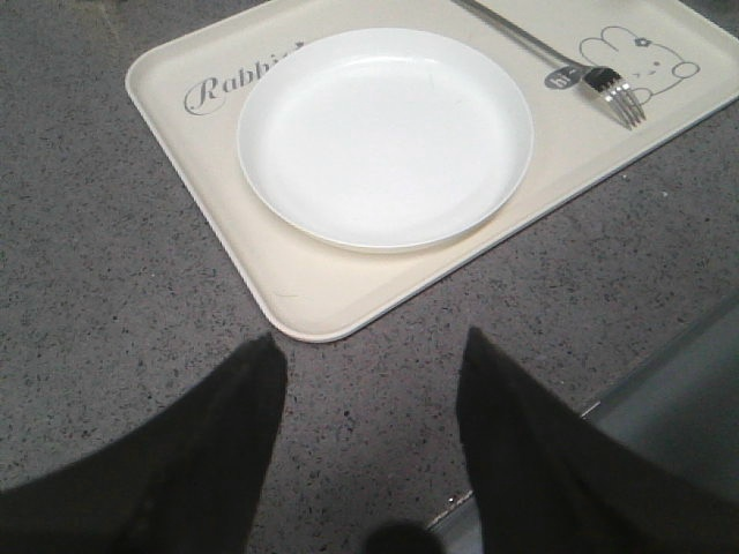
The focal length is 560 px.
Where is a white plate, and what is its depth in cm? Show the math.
Pixel: (386, 139)
Endpoints: (238, 140), (531, 140)
Span in pixels = 531 − 238 = 293 px
Physical span ≈ 18.1 cm
Distance = focal length × physical span ÷ span in pixels = 560 × 18.1 ÷ 293 = 34.6 cm
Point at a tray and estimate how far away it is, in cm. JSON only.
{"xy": [319, 291], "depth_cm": 31.3}
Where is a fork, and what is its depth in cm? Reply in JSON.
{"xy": [612, 87], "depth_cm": 37.7}
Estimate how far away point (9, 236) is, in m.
0.342
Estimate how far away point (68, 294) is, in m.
0.318
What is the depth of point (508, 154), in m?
0.356
